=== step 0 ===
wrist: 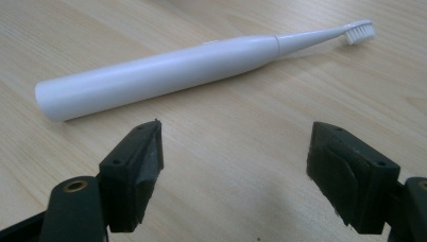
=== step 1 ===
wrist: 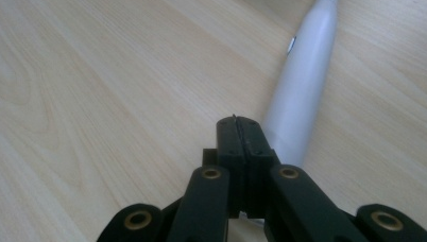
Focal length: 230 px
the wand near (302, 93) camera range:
133 millimetres
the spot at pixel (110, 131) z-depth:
143 millimetres
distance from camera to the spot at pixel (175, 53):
167 millimetres
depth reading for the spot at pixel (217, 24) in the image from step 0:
193 millimetres
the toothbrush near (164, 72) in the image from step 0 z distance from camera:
145 millimetres
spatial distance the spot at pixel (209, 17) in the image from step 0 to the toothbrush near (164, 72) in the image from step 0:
83 millimetres
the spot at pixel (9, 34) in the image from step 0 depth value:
178 millimetres
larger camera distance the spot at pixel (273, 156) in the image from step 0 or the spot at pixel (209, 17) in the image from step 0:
the spot at pixel (209, 17) in the image from step 0
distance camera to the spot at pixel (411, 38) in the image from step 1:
161 millimetres
